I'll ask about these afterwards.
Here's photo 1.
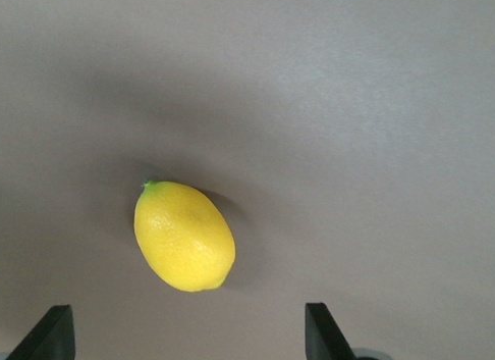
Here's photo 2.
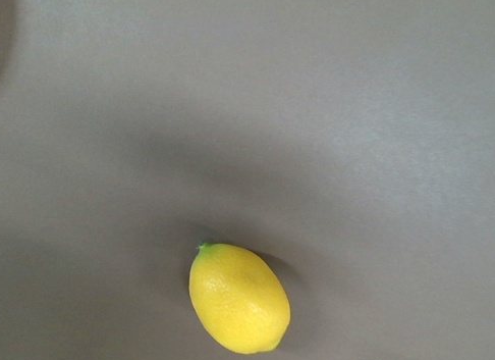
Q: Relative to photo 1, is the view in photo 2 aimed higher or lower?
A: higher
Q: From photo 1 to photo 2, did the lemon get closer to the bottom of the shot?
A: yes
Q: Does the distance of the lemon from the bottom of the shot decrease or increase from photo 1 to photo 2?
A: decrease
